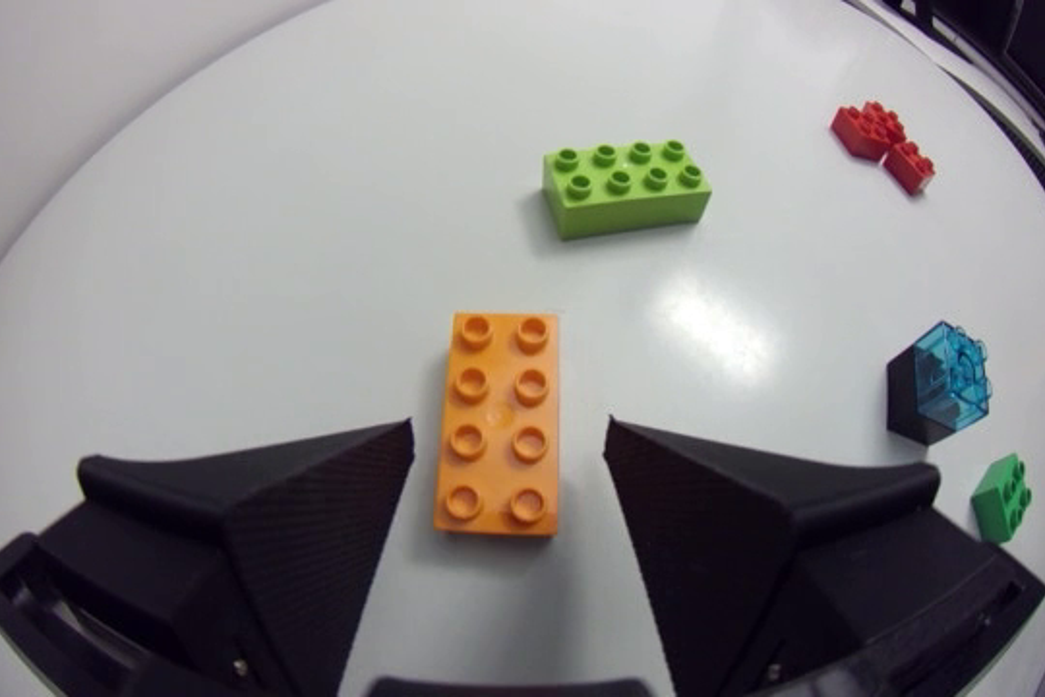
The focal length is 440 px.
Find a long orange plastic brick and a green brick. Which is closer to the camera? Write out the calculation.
Long orange plastic brick: at (498, 461), depth ~ 10.8 cm
Green brick: at (631, 186), depth ~ 15.8 cm
Comparison: 10.8 < 15.8
Closer to the camera: long orange plastic brick
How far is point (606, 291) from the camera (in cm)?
15.6
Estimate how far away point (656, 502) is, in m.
0.082
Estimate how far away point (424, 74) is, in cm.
24.0
